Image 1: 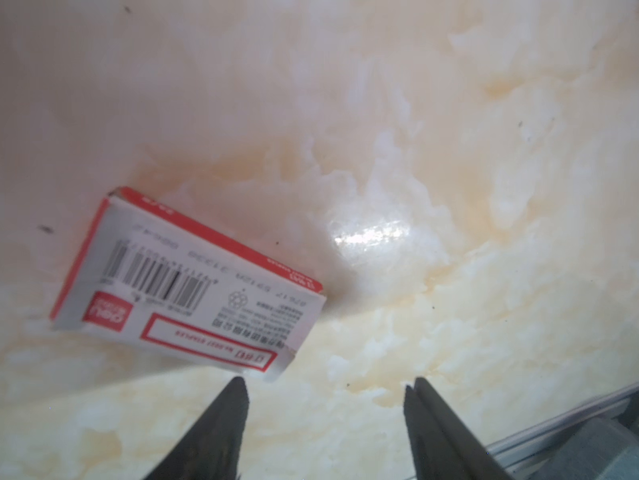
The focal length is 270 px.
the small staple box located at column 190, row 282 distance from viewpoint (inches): 3.2
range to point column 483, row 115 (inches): 3.8
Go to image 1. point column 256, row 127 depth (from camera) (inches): 3.1
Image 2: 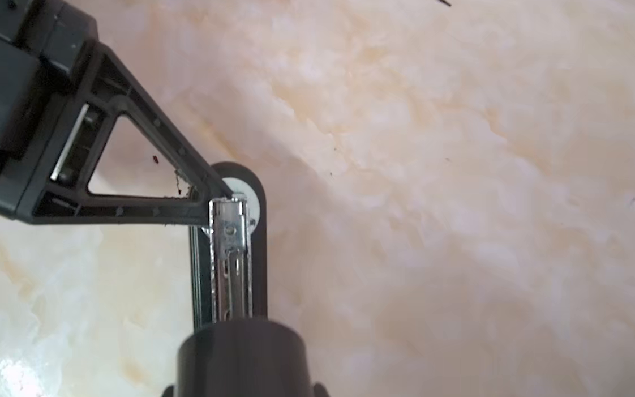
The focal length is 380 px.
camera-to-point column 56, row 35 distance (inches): 4.0
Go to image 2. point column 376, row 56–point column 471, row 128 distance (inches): 2.9
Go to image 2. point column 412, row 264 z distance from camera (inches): 9.0
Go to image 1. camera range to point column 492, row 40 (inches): 3.4
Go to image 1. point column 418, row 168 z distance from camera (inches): 3.8
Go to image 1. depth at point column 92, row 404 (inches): 3.9
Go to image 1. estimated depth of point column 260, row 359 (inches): 3.9
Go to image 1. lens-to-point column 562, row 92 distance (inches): 4.0
